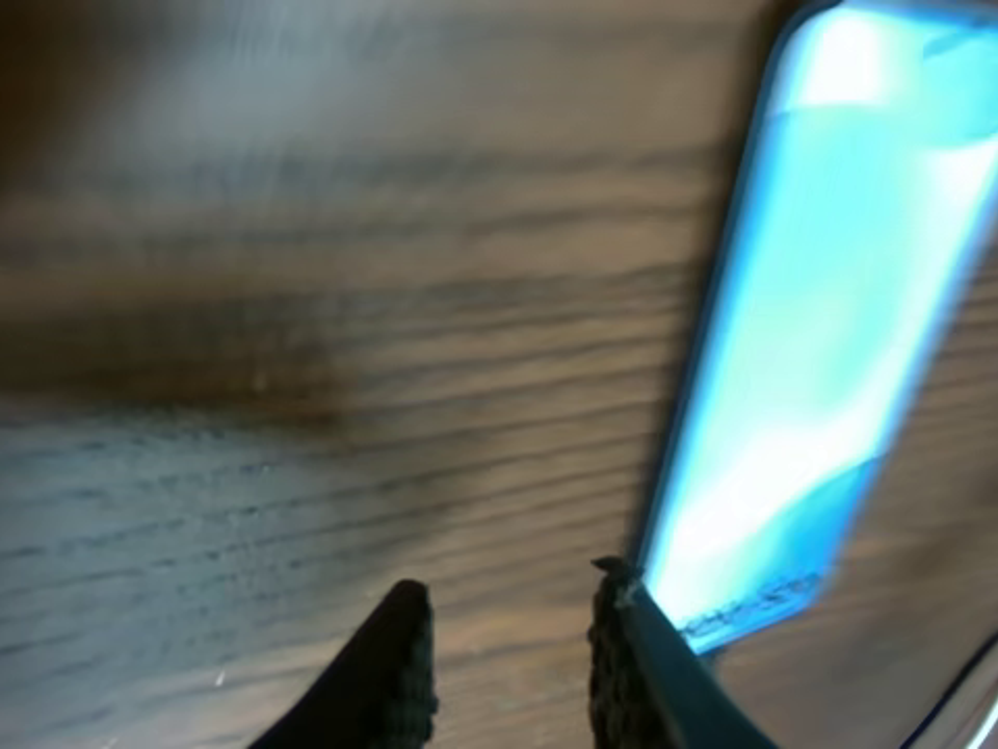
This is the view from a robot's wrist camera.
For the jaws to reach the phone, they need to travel 72 millimetres to the right, 66 millimetres up and 52 millimetres forward.
